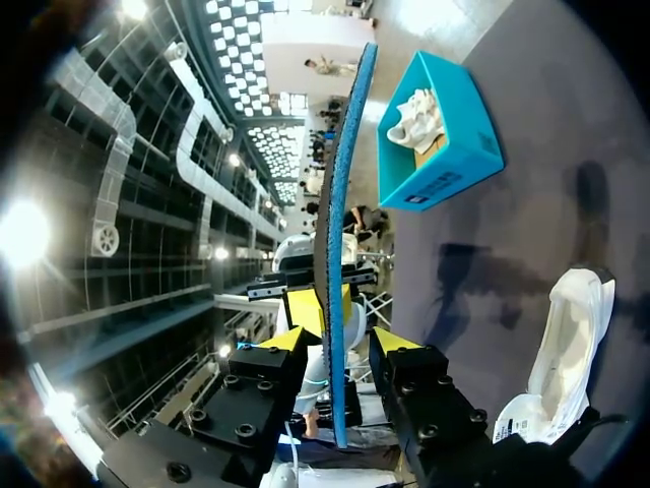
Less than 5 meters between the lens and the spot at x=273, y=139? no
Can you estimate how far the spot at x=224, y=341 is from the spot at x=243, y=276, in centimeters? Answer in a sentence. The actual distance between the spot at x=243, y=276 and the spot at x=224, y=341 is close to 241.5 centimeters.
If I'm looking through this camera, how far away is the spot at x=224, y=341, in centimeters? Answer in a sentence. The z-distance from the camera to the spot at x=224, y=341 is 593.2 centimeters.
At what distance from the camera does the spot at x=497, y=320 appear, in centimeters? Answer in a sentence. The spot at x=497, y=320 lies at roughly 30.5 centimeters from the camera.
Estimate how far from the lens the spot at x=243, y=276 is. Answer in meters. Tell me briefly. The depth of the spot at x=243, y=276 is 7.057 meters.
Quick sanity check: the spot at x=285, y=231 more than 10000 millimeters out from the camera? no
